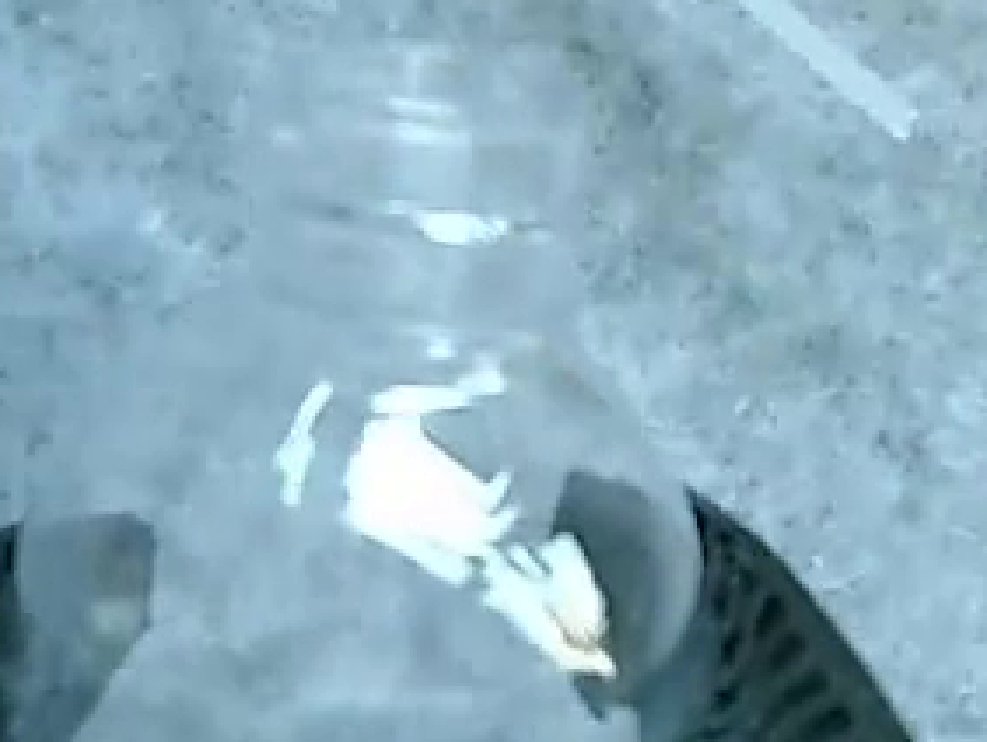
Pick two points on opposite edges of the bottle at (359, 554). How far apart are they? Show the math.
True size ≈ 4.8 cm
Endpoints: (19, 550), (698, 558)
Size in pixels = √((698 − 19)² + (558 − 550)²) = 679 px
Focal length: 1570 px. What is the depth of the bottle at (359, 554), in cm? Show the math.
Distance from the camera = focal length × true size / size in pixels = 1570 × 4.8 / 679 = 11.1 cm
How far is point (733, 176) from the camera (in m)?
0.164
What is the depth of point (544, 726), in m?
0.104
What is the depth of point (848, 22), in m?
0.170
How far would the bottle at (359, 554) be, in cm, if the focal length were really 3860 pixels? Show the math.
Distance from the camera = focal length × true size / size in pixels = 3860 × 4.8 / 679 = 27.3 cm
